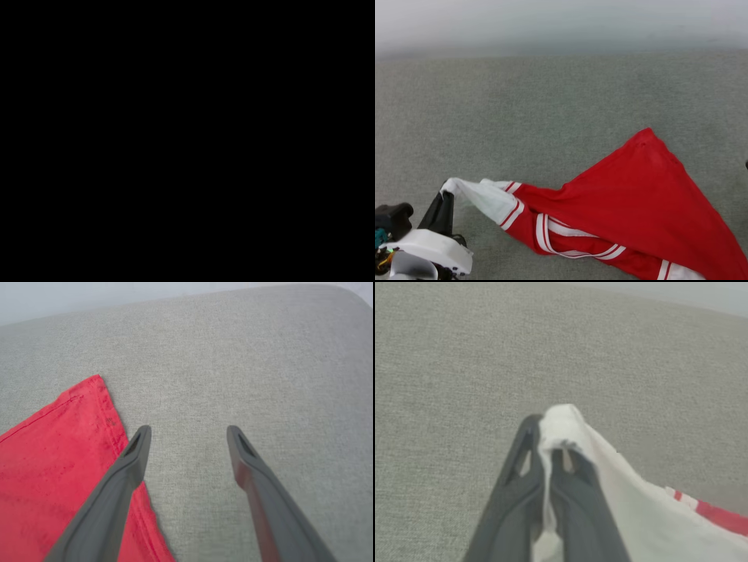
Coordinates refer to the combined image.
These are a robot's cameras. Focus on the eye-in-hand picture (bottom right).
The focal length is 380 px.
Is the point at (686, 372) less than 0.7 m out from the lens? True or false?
True.
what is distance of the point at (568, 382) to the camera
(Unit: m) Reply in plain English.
The estimated depth of the point at (568, 382) from the camera is 0.294 m.
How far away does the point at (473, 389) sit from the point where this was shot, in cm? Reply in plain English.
In this image, the depth of the point at (473, 389) is roughly 26.8 cm.
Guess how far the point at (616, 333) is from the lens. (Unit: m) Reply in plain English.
Relative to the camera, the point at (616, 333) sits at a depth of 0.364 m.
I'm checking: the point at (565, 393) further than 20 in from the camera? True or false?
False.
